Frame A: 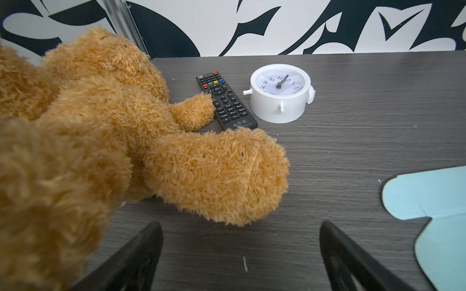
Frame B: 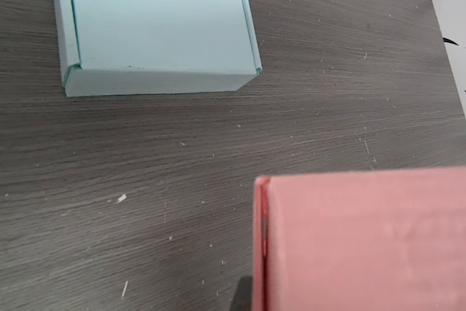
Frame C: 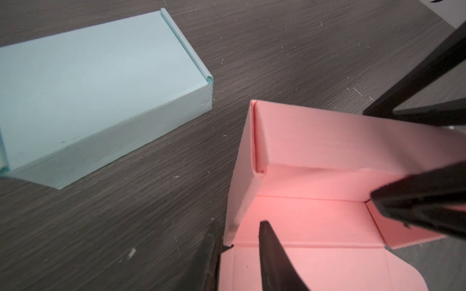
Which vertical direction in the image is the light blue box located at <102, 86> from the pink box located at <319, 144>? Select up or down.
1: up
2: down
1
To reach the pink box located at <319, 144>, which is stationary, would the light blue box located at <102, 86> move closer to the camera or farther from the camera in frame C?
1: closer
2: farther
1
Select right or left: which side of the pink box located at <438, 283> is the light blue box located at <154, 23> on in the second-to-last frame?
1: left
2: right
1
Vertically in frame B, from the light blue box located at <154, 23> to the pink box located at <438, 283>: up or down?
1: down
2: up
1
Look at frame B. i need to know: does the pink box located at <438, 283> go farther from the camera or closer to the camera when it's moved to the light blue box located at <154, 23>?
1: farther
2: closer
1
